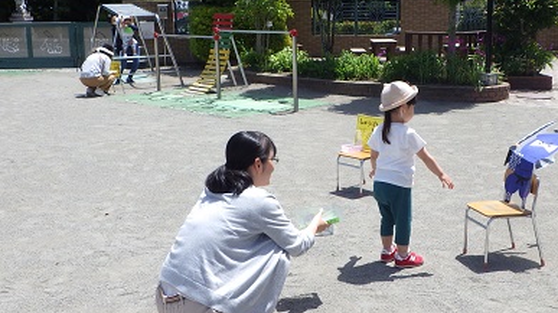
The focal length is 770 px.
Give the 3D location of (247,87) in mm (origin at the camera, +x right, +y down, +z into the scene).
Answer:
(-764, -1679, 18697)

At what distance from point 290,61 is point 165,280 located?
15.1 m

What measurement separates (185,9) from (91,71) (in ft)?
28.4

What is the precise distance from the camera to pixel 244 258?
453 cm

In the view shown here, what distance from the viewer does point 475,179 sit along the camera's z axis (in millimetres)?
8915

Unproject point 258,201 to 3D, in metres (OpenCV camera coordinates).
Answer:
(-0.12, 0.26, 4.54)

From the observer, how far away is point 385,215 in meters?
5.99

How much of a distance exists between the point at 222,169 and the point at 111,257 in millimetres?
2266

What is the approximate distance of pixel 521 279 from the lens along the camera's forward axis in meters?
5.69

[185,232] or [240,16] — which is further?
[240,16]

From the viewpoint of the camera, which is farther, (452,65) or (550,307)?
(452,65)

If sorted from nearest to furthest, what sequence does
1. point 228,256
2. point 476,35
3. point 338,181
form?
point 228,256 < point 338,181 < point 476,35

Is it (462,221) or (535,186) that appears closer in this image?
(535,186)

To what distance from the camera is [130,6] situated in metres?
21.7

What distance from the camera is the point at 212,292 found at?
14.3ft

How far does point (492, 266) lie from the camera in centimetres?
598

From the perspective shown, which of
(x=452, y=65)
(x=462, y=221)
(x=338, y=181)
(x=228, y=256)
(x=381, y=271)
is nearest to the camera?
(x=228, y=256)

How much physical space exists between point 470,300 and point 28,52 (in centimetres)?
2275

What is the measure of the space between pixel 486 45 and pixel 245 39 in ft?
26.8

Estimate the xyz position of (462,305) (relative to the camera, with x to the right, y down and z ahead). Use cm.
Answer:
(125, 102, 522)

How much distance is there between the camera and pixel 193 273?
4382 mm

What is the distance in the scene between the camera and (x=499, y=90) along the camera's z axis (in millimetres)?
15265

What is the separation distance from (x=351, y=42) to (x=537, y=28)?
929 centimetres
